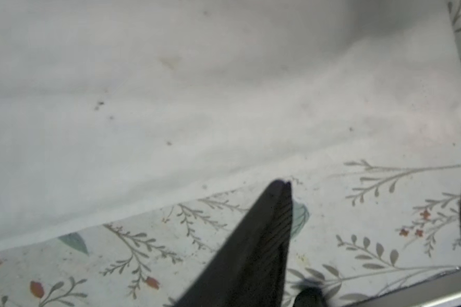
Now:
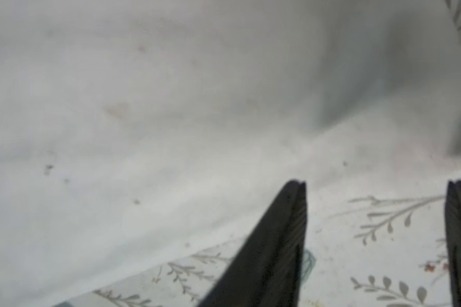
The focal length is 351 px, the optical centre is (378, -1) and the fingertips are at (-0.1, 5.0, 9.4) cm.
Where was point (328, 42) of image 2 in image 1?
[352, 28]
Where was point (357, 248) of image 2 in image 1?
[346, 208]
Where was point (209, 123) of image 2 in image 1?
[245, 81]
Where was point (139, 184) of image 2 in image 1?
[174, 127]
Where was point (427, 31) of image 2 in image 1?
[430, 30]
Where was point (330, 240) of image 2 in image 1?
[325, 198]
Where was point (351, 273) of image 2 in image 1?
[337, 231]
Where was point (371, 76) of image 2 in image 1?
[381, 60]
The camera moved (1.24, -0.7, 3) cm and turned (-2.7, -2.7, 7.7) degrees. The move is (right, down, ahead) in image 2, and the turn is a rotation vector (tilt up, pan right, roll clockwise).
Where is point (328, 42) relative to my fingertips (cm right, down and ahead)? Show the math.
In image 1: (352, 28)
Lens distortion: small
With the camera's turn undone = (352, 28) rotated by (2.7, 2.7, -7.7) degrees = (372, 13)
Parallax in x = 372 - 328 = 44 px
Pixels from centre = 372 - 378 = -6 px
Depth = (focal length × move right - pixels from centre × move ahead) / parallax = (351 × 1.24 - (-6) × 3) / 44 = (435.24 - (-18)) / 44 = 453.24 / 44 = 10.3 cm
Right of the camera = (x - centre x) × depth / focal length = (328 - 378) × 10.3 / 351 = -1.5 cm
Down from the camera = (y - centre y) × depth / focal length = (42 - (-1)) × 10.3 / 351 = 1.3 cm
Offset = (right, down, depth) - fingertips = (-1.5, 1.3, 10.3) - (-0.1, 5.0, 9.4) = (-1.4, -3.7, 0.9) cm
If I closed now, would that point be between the fingertips? no
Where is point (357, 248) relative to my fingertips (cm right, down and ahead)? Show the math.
In image 1: (346, 208)
Lens distortion: small
With the camera's turn undone = (346, 208) rotated by (2.7, 2.7, -7.7) degrees = (390, 187)
Parallax in y = 187 - 248 = -61 px
Pixels from centre = 187 - (-1) = 188 px
Depth = (focal length × move down - pixels from centre × move ahead) / parallax = (351 × (-0.7) - 188 × 3) / (-61) = (-245.7 - 564) / (-61) = -809.7 / (-61) = 13.3 cm
Right of the camera ≈ -0.8 cm
Down from the camera ≈ 8.8 cm
Offset = (right, down, depth) - fingertips = (-0.8, 8.8, 13.3) - (-0.1, 5.0, 9.4) = (-0.7, 3.8, 3.9) cm
If I closed now, would that point be between the fingertips? no
